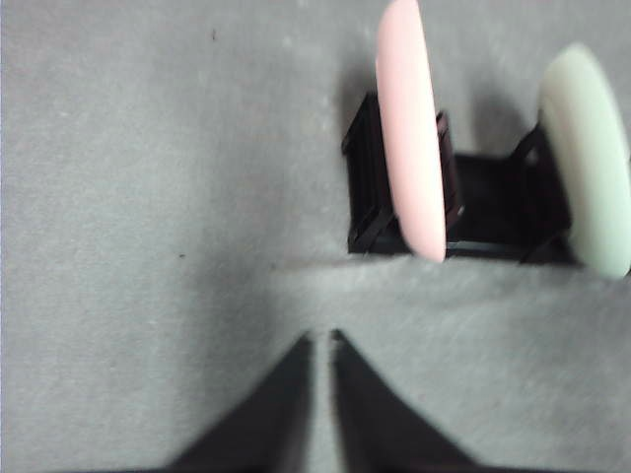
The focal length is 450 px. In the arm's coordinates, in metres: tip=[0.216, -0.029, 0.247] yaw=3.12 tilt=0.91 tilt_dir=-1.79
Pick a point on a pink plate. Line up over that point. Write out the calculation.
Pink plate: pixel (409, 129)
Going straight down, the gripper lands at: (248, 438)
Offset right in the image: about 0.067 m
Offset up in the image: about 0.151 m
Image right, in the arm's axes = (cos(yaw), sin(yaw)) = (cos(3.12), sin(3.12)) = (-1.000, 0.022)
Image up, in the arm's axes = (-sin(yaw), cos(yaw)) = (-0.022, -1.000)
Move = offset right * image right + offset up * image up = 0.067 * (-1.000, 0.022) + 0.151 * (-0.022, -1.000) = (-0.070, -0.150) m
Goal = tip + move = (0.216, -0.029) + (-0.070, -0.150) = (0.146, -0.179) m
Length of the move = sqrt((-0.070)^2 + (-0.150)^2) = 0.166 m
Lined up already (within 0.02 m)? 0.166 >= 0.02, so no
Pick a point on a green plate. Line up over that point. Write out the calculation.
Green plate: pixel (587, 163)
Going straight down, the gripper lands at: (248, 438)
Offset right in the image: about 0.208 m
Offset up in the image: about 0.166 m
Image right, in the arm's axes = (cos(yaw), sin(yaw)) = (cos(3.12), sin(3.12)) = (-1.000, 0.022)
Image up, in the arm's axes = (-sin(yaw), cos(yaw)) = (-0.022, -1.000)
Move = offset right * image right + offset up * image up = 0.208 * (-1.000, 0.022) + 0.166 * (-0.022, -1.000) = (-0.212, -0.161) m
Goal = tip + move = (0.216, -0.029) + (-0.212, -0.161) = (0.004, -0.190) m
Length of the move = sqrt((-0.212)^2 + (-0.161)^2) = 0.266 m
Lined up already (within 0.02 m)? 0.266 >= 0.02, so no
